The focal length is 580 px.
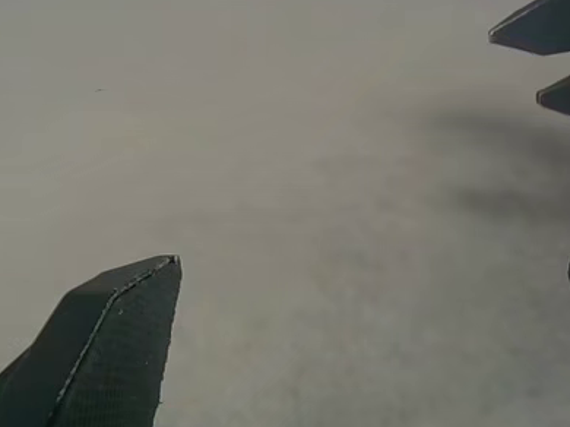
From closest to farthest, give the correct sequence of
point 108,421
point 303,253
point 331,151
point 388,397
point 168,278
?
1. point 108,421
2. point 168,278
3. point 388,397
4. point 303,253
5. point 331,151

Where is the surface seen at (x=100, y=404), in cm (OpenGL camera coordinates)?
(-2.2, -2.3, -6.9)

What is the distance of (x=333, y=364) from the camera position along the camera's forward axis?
17.0cm

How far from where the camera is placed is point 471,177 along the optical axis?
0.831ft

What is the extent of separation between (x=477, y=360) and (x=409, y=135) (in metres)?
0.138

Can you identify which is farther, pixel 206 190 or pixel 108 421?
pixel 206 190

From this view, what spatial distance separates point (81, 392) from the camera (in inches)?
2.57

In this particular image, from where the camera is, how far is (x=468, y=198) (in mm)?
240

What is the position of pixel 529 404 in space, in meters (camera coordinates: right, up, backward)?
(0.070, -0.055, -0.160)

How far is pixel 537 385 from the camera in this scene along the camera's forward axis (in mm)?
165

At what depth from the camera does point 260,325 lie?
181 mm

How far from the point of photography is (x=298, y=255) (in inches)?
8.21

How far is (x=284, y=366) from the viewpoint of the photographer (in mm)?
169

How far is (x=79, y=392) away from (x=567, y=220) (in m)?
0.215

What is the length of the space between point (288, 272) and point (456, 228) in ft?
0.233

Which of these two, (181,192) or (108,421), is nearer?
(108,421)

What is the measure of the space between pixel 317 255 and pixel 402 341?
47 mm

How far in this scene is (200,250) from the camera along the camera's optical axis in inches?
8.17

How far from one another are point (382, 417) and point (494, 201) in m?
0.120

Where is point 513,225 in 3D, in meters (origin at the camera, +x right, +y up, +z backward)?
(0.091, -0.005, -0.226)

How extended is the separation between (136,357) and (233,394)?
0.280 ft

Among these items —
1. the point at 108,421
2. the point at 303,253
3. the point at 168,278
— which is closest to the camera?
the point at 108,421

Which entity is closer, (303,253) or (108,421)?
(108,421)
